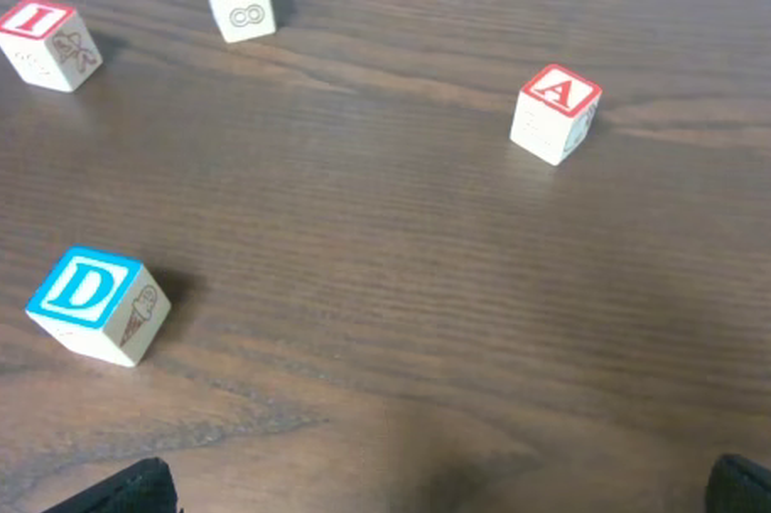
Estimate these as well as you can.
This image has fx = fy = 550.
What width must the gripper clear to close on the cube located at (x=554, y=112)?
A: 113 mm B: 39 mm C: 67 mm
B

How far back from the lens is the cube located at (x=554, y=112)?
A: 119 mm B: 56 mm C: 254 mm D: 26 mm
C

